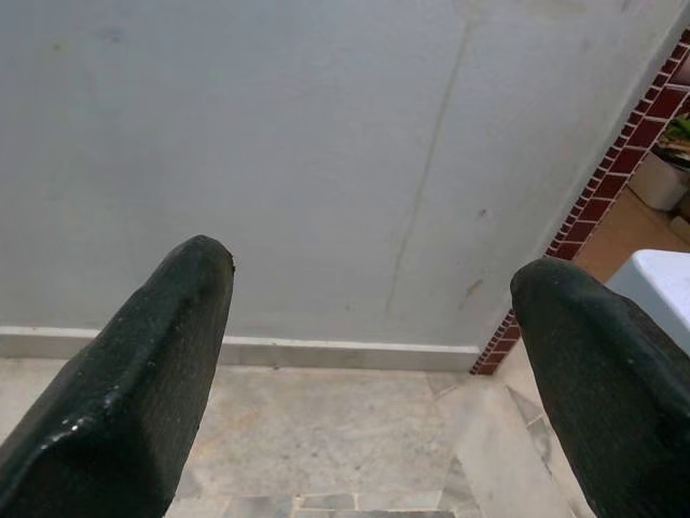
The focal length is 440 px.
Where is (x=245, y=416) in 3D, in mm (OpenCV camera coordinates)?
(-208, 341, 924)

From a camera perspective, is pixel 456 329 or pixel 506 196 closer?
pixel 506 196

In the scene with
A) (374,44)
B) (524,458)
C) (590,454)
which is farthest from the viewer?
(524,458)

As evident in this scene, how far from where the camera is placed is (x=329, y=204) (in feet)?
2.565

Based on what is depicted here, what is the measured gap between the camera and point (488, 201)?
2.651 feet

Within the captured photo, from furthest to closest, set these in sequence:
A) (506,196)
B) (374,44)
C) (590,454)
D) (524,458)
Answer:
(524,458)
(506,196)
(374,44)
(590,454)

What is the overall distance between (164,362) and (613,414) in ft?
0.223

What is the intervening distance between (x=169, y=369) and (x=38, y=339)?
1.038m

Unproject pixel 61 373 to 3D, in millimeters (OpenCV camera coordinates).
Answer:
(-39, 16, 60)

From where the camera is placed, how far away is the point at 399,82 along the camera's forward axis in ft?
2.155

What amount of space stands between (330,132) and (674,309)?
0.536 metres

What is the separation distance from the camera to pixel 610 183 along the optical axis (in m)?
0.761

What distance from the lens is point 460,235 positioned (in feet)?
2.788

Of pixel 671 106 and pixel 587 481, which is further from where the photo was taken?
pixel 671 106

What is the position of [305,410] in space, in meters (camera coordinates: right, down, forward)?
(-0.083, 0.340, 0.954)

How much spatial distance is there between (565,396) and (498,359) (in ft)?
3.536

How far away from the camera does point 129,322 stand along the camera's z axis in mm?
66

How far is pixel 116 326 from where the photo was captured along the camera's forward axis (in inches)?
2.59

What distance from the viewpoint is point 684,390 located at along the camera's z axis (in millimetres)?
59

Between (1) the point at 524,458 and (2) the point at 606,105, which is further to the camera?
(1) the point at 524,458

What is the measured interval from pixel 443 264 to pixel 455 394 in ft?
1.178

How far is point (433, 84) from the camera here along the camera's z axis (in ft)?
2.175

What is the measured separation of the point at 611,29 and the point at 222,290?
2.483ft
